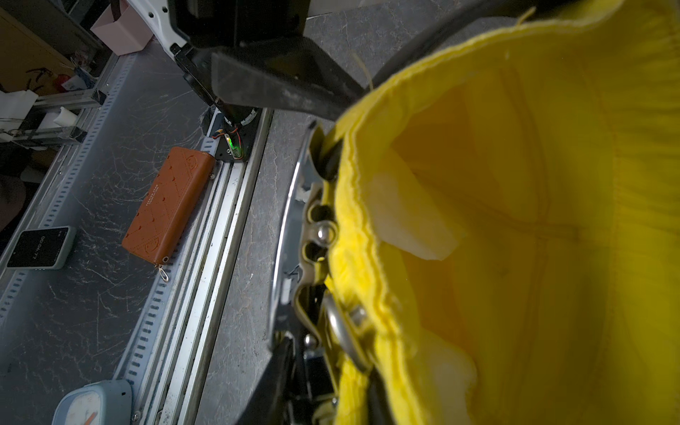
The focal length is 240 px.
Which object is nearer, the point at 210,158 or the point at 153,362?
the point at 153,362

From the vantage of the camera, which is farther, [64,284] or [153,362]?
[64,284]

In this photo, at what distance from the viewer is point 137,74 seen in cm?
63.0

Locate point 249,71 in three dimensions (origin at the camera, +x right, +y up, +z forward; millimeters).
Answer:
(-37, 62, 112)

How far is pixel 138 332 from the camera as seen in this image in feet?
1.239

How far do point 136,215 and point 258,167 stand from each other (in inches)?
9.02

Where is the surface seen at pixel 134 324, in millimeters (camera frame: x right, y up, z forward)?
(-312, -168, 384)

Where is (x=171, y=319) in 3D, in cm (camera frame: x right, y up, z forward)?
(-24.4, -15.5, 37.2)

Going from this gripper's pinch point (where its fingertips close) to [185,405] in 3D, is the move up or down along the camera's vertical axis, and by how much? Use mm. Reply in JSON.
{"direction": "down", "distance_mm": 193}

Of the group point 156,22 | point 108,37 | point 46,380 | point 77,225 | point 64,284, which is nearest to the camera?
point 156,22

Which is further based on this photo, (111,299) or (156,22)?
(111,299)

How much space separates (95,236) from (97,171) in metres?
0.161

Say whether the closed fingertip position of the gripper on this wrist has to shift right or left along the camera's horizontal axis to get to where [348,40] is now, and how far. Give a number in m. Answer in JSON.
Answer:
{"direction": "right", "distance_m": 0.040}

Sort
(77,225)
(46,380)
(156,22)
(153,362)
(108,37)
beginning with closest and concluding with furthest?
(156,22)
(153,362)
(46,380)
(77,225)
(108,37)

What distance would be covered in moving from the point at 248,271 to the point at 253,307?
5.0 cm

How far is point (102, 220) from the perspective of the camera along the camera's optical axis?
0.482 meters

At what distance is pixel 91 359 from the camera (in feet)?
1.256

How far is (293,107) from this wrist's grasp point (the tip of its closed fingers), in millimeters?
101

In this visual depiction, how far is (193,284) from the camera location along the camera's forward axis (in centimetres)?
38.2

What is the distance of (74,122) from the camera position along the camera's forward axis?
2.073 ft

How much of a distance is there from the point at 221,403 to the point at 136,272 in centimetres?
25.9

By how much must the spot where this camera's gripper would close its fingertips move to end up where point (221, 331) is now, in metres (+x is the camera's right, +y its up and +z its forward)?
(-0.154, -0.109, 0.249)

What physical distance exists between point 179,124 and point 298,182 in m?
0.565

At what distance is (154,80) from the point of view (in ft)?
1.965

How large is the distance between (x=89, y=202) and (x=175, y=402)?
442mm

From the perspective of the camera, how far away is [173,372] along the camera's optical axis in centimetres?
34.4

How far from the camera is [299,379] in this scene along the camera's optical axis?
66mm
